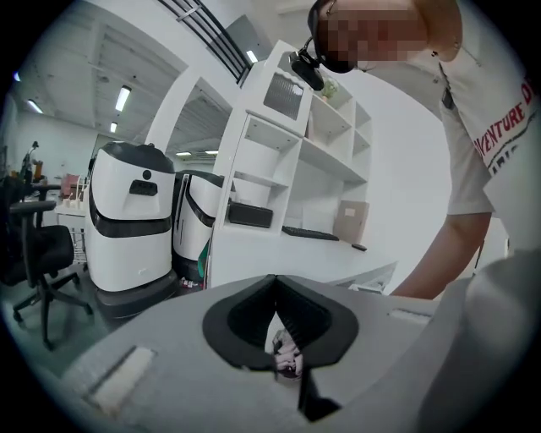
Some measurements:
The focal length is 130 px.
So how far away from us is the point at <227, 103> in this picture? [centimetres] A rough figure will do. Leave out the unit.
162
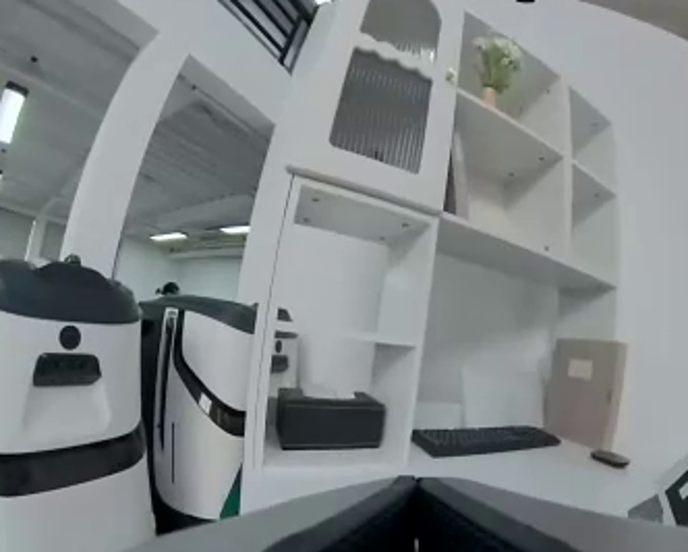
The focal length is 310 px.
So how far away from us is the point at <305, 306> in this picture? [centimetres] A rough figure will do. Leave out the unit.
156
